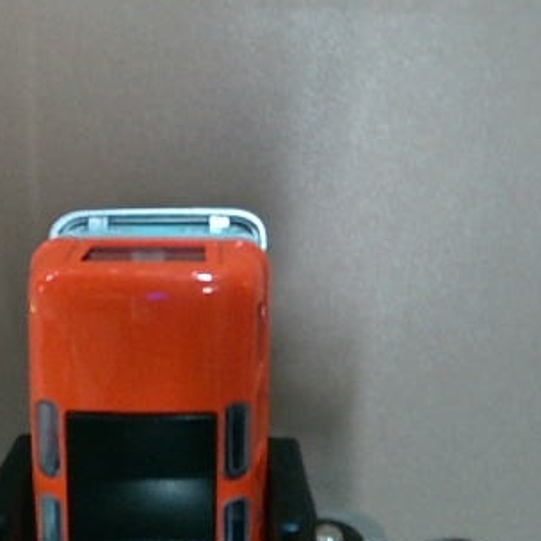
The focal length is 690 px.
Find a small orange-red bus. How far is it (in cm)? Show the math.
Position in the image: (150, 305)
Edges: (32, 430), (267, 430)
Apparent size = 267 − 32 = 235 px
Real size ≈ 4.4 cm
Distance = focal length × real size / apparent size = 690 × 4.4 / 235 = 12.9 cm
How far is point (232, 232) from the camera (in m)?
0.164
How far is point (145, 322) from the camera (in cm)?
12.1
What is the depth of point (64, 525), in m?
0.126
